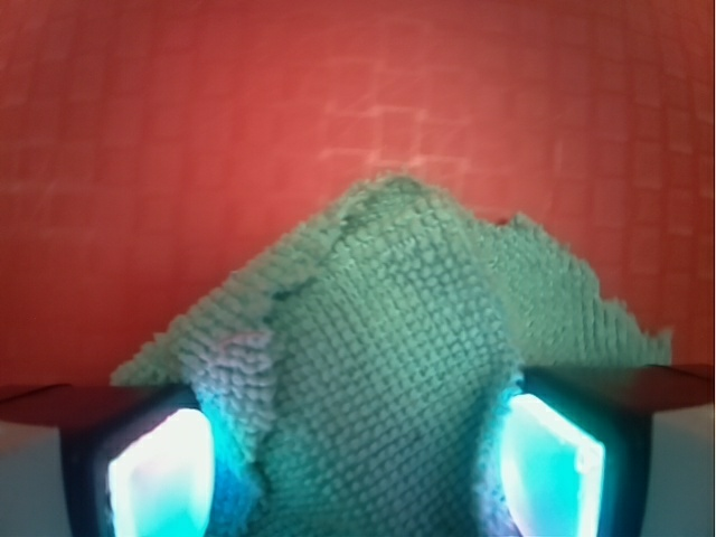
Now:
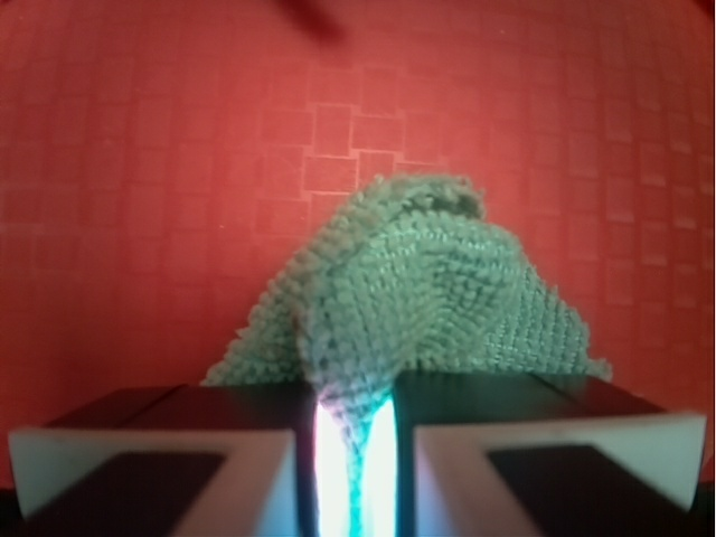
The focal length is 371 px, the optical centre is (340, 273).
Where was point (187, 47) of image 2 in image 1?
out of view
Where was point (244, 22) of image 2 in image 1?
out of view
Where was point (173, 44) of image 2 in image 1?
out of view
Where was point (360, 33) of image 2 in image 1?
out of view
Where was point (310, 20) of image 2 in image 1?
out of view
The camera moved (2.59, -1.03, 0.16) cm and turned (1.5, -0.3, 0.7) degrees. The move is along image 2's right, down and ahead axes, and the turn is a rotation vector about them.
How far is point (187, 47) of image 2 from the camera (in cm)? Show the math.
Same point in image 1: out of view, so can't triangulate
Depth by eye ≈ 6.8 cm
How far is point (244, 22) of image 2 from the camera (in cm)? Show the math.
Same point in image 1: out of view, so can't triangulate
Depth by eye ≈ 6.9 cm
